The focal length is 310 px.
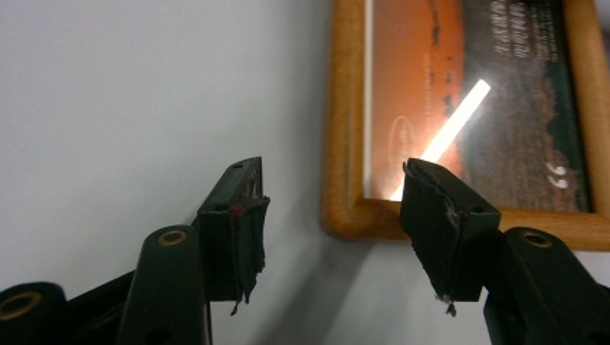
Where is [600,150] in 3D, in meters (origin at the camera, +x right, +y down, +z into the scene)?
(0.135, -0.010, 0.142)

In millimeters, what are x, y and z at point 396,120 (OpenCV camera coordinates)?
(40, -23, 139)

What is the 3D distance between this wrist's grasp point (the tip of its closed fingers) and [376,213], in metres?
0.021

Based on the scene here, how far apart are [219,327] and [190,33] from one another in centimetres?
15.0

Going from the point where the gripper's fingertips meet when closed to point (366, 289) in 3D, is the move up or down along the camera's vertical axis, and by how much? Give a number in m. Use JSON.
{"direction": "down", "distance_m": 0.043}

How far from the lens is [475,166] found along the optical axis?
5.03 inches

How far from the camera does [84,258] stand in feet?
0.374

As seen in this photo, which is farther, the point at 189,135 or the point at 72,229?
the point at 189,135

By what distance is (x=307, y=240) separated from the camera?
126mm

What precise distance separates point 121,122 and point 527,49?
203 millimetres

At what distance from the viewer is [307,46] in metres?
0.177

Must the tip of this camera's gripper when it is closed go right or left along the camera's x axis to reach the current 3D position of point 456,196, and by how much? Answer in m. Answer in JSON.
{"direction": "right", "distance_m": 0.027}

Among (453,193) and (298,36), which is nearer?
(453,193)

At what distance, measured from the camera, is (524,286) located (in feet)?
0.187

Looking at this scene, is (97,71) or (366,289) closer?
(366,289)

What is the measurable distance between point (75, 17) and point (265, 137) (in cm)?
12.9

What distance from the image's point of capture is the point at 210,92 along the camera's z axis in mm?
155

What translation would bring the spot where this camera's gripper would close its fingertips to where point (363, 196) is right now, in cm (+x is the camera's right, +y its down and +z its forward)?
(1.3, 0.7, 1.1)

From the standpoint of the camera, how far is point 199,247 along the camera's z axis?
0.065 m

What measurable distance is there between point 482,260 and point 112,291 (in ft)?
0.266

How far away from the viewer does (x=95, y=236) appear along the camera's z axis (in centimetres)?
11.8

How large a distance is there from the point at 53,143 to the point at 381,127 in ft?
0.469

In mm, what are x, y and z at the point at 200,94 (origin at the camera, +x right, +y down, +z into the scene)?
(-52, -39, 154)

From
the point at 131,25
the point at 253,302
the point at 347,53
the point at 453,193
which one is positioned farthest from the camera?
the point at 131,25

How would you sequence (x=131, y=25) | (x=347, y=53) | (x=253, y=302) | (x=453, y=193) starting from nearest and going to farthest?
1. (x=453, y=193)
2. (x=253, y=302)
3. (x=347, y=53)
4. (x=131, y=25)

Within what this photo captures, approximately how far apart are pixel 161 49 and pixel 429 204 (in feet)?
0.509

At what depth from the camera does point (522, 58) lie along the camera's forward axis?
0.158 meters
